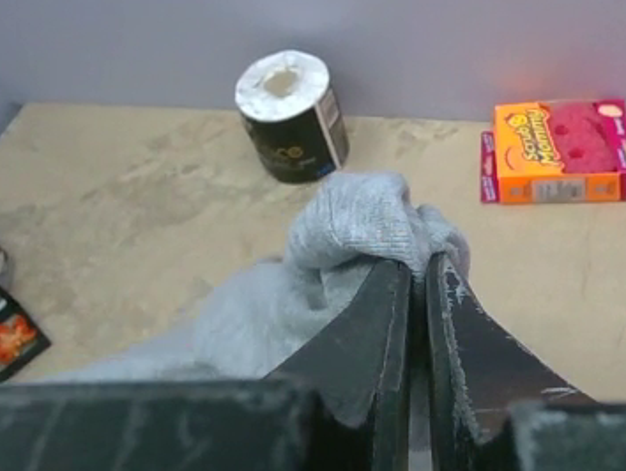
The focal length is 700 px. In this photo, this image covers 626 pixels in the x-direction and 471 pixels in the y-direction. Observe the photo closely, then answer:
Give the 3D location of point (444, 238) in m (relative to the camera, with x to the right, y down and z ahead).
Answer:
(0.027, 0.001, 0.142)

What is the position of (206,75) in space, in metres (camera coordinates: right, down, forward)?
(-0.122, -0.187, 0.826)

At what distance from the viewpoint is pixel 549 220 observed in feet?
2.15

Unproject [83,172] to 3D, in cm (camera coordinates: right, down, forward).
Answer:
(-26.0, -7.4, 84.9)

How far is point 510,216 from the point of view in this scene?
2.194ft

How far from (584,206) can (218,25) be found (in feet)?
1.41

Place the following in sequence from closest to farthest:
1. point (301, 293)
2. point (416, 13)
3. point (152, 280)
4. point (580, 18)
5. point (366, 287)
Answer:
point (366, 287) < point (301, 293) < point (580, 18) < point (416, 13) < point (152, 280)

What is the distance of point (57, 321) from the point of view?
0.73 m

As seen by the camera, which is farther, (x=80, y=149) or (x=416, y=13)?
(x=80, y=149)

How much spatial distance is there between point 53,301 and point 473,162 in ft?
1.46

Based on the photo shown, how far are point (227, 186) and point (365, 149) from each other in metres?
0.16

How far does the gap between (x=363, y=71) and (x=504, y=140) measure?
0.18 meters

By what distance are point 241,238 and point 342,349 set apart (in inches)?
25.44

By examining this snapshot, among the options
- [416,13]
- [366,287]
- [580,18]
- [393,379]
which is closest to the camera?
[393,379]

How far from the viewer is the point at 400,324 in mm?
102

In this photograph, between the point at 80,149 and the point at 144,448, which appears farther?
the point at 80,149

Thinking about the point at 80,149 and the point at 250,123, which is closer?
the point at 250,123

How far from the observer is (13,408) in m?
0.04

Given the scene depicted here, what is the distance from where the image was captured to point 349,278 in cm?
14.8

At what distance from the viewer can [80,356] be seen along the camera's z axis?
694mm

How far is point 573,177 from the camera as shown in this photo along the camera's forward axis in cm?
63.1

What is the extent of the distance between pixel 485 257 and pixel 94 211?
0.43 meters

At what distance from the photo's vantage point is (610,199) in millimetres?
646
